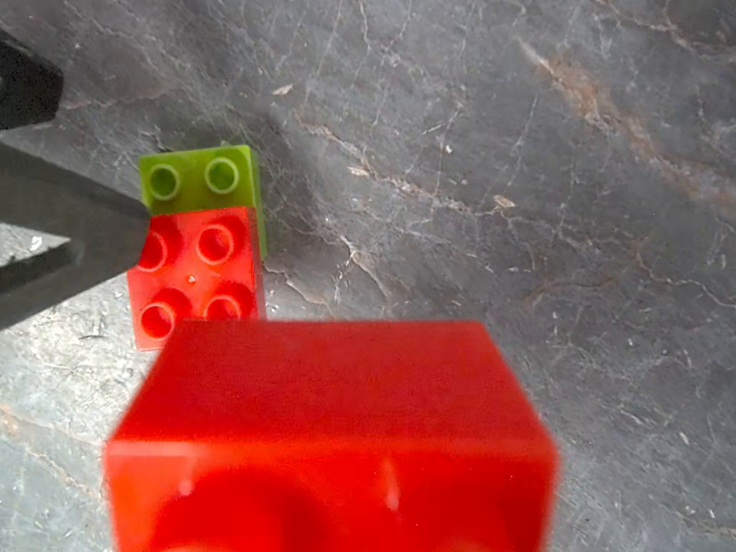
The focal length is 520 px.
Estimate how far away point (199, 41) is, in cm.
16.1
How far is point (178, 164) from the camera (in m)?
0.143
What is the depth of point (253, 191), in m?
0.144
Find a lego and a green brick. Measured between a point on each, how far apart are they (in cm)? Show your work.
Lego: at (194, 277), depth ≈ 13.0 cm
Green brick: at (189, 181), depth ≈ 14.3 cm
Gap across the image ≈ 2.5 cm
Depth gap = 14.3 − 13.0 = 1.3 cm
Total distance = √(gap across the image² + depth gap²) = √(2.5² + 1.3²) = 2.8 cm
